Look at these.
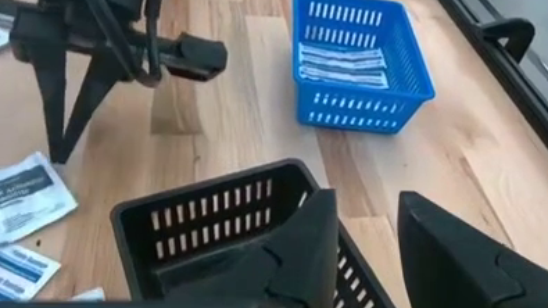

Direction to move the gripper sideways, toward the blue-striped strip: left.
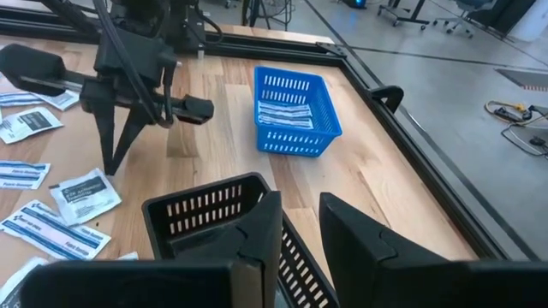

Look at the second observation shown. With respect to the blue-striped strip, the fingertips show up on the right side of the frame.
